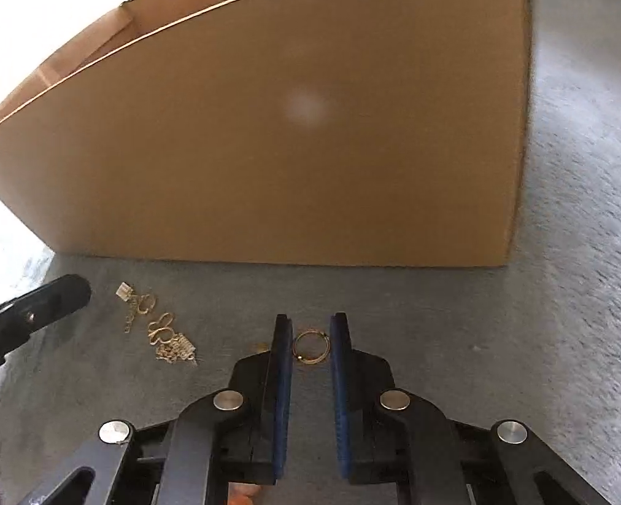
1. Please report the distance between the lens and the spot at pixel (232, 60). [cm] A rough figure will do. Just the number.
8
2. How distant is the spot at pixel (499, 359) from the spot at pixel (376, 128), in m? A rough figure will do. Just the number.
0.08
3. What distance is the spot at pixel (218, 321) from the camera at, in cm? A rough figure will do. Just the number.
16
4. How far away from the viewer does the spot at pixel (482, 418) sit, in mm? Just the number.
99
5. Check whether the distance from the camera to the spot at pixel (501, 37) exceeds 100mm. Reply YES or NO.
NO
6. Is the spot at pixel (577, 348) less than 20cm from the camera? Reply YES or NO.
YES
